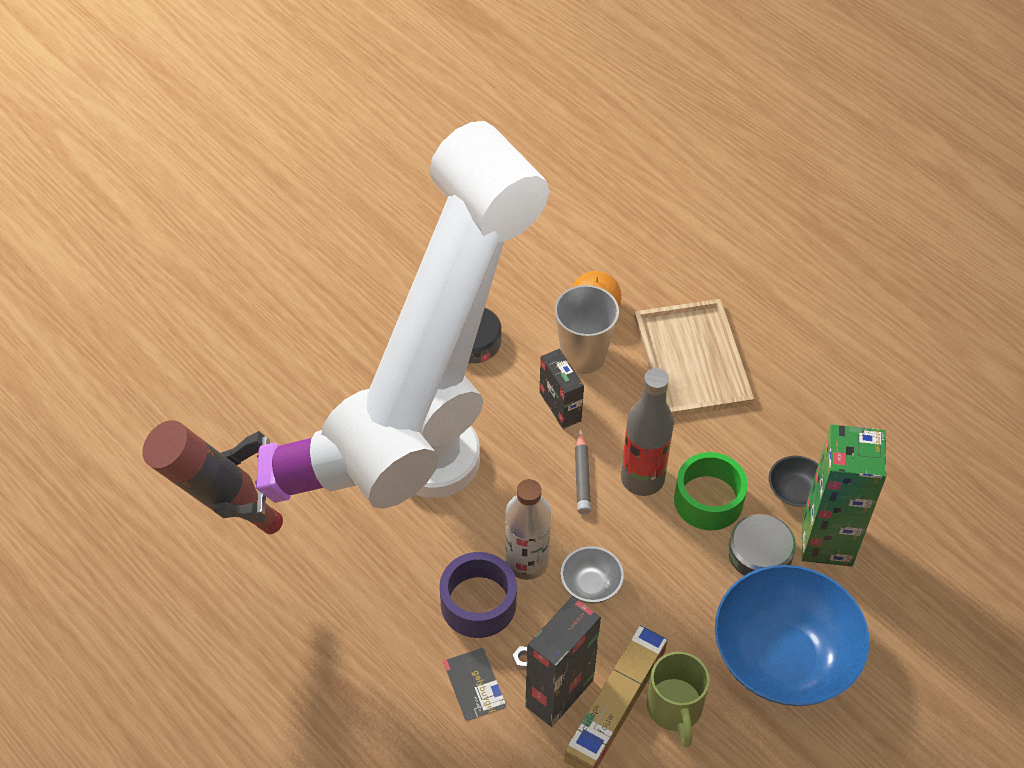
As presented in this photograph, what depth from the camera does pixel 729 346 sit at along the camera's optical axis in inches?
90.13

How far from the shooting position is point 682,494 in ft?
6.87

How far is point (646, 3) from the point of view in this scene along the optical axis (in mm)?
2713

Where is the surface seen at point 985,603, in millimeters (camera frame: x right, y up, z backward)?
(609, -283, -2060)

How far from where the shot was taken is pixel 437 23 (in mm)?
2681

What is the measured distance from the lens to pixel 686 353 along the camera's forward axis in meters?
2.28

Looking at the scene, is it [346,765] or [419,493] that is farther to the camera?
[419,493]

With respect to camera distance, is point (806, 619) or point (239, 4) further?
point (239, 4)

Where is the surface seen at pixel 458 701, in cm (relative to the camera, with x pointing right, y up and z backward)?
(-6.6, -39.2, -197.5)

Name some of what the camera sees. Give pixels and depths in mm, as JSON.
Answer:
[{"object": "mug", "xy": [677, 693], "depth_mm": 1980}]

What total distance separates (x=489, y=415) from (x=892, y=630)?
61.1cm

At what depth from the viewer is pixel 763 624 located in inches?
80.09

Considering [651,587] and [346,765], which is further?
[651,587]

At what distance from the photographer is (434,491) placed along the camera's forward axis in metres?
2.13

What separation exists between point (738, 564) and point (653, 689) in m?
0.24

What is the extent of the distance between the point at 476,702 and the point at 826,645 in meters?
0.45

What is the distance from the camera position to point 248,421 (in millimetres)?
2215

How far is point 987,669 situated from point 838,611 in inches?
7.82
